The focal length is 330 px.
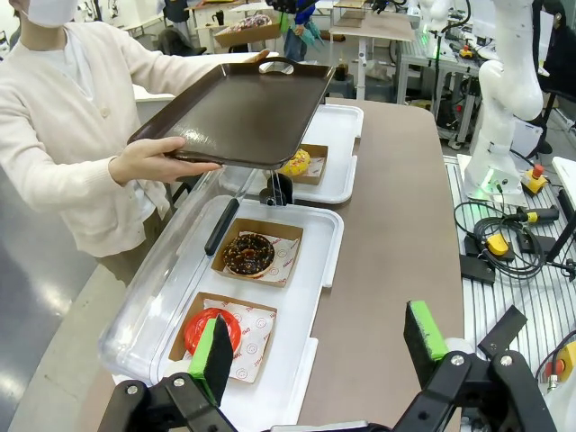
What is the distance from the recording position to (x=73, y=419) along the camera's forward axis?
1.058 m

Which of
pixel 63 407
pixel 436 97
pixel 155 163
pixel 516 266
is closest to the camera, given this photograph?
pixel 155 163

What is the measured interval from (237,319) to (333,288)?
17.6cm

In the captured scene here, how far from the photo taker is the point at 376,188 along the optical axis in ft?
2.431

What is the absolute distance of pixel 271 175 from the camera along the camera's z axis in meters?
0.656

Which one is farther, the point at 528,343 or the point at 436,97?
the point at 436,97

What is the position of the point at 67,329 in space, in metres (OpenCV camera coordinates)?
(-1.175, 0.589, 1.401)

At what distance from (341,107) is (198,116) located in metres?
0.560

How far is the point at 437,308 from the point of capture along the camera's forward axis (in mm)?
518

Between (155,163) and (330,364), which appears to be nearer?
(155,163)

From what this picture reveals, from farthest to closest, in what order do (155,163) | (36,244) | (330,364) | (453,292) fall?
1. (36,244)
2. (453,292)
3. (330,364)
4. (155,163)

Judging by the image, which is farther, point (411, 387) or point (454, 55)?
point (454, 55)

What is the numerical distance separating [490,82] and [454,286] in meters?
0.613

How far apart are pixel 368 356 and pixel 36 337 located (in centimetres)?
183.7

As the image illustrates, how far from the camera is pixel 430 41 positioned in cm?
218.3

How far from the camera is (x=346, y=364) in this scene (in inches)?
18.27

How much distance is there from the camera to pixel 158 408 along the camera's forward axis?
0.086 meters

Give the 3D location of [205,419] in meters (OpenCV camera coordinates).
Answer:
(-0.023, 0.056, 0.077)

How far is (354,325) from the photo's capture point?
512 millimetres

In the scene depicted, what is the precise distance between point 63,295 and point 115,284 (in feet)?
1.259

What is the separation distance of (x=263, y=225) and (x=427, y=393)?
568 mm

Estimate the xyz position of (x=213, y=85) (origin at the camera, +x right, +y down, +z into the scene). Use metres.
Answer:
(-0.159, -0.291, 0.656)

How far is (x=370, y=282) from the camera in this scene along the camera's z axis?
567 millimetres
